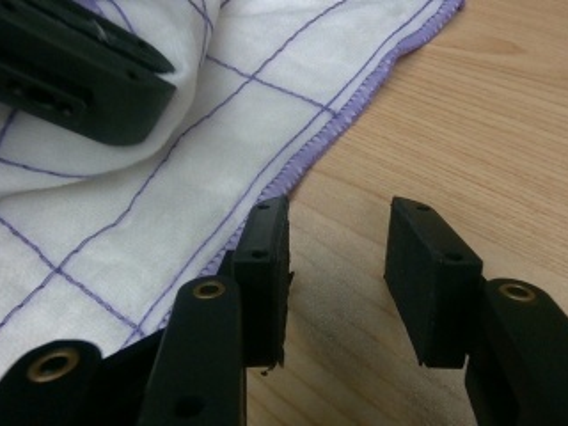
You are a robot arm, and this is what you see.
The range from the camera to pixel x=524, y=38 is 161 millimeters.
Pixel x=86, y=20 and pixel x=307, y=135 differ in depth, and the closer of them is pixel x=86, y=20.
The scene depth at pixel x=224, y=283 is 72 millimeters.
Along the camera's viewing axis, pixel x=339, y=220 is 123 millimeters out.
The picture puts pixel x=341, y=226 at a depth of 122 millimeters.
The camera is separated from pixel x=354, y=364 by 102 millimeters.
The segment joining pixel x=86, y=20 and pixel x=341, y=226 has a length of 95 millimeters.
